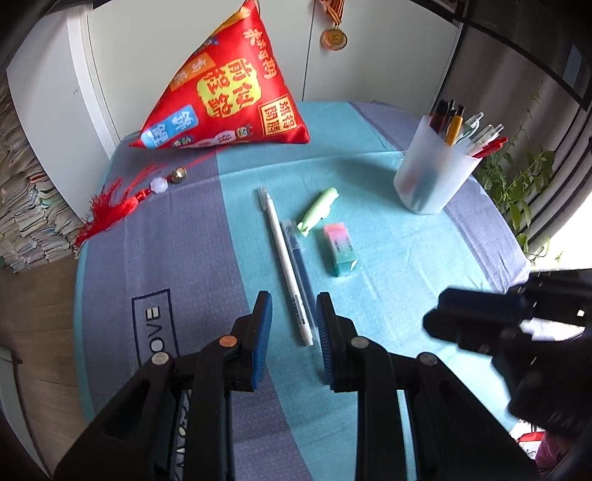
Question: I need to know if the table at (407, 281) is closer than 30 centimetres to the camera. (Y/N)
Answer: Y.

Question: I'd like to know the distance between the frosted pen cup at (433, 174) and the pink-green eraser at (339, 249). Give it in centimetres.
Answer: About 12.4 centimetres.

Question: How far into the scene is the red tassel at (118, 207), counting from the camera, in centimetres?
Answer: About 18.9 centimetres.

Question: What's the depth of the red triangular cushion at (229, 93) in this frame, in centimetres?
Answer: About 17.9 centimetres.

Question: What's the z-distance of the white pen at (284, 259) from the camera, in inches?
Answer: About 7.2 inches.

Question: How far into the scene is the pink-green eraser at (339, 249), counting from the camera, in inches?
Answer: About 7.3 inches.

